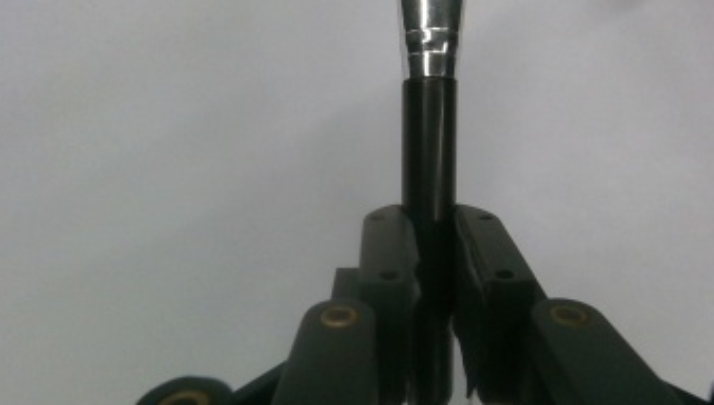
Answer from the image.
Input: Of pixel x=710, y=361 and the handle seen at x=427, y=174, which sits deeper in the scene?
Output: Pixel x=710, y=361.
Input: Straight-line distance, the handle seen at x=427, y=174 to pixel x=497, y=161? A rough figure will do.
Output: 10 centimeters.
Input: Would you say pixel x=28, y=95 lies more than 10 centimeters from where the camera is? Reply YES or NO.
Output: YES.
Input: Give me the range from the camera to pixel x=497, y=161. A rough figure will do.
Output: 17 centimeters.
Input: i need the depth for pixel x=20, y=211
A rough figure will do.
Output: 16 centimeters.
